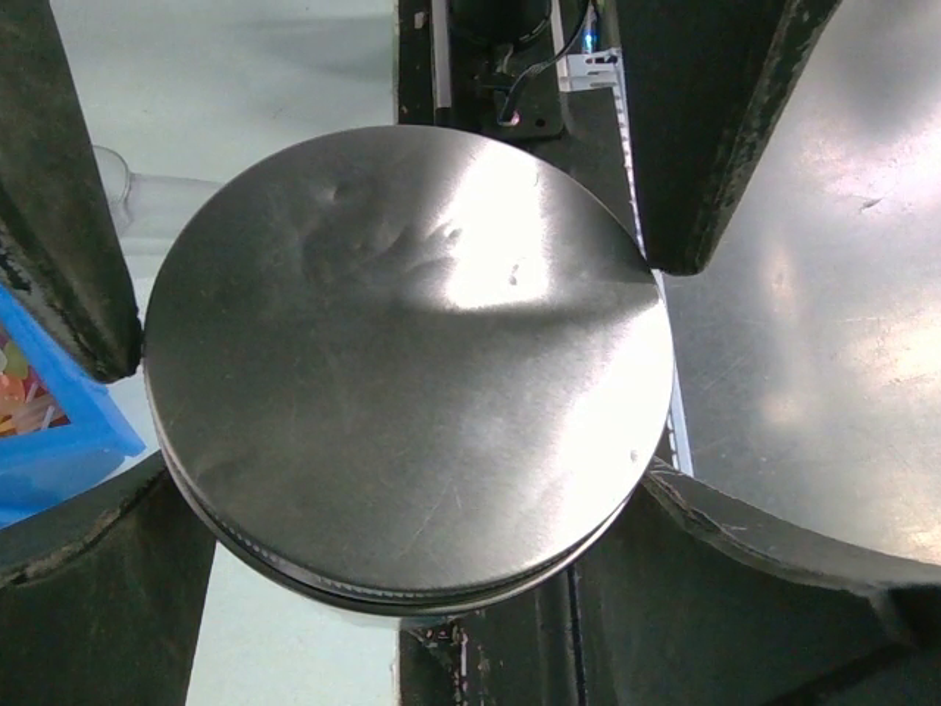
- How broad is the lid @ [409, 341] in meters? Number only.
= 0.078
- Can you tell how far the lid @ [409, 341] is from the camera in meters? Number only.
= 0.096
